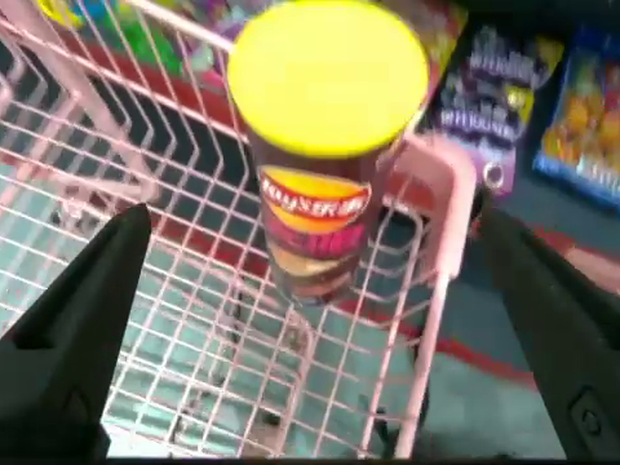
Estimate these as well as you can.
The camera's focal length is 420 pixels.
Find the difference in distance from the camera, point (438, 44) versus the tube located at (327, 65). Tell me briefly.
It's 37.0 cm deeper.
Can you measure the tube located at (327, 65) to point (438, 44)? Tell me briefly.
I get 43.4 cm.
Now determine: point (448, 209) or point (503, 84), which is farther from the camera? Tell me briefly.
I think point (503, 84).
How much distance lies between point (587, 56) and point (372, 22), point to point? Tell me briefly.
It's about 51.2 cm.
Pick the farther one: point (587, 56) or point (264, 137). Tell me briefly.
It's point (587, 56).
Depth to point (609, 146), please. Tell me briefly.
Somewhere near 48.9 cm.
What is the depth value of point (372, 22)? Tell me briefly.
15.2 cm.
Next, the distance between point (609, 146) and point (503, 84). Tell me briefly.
Around 13.6 cm.
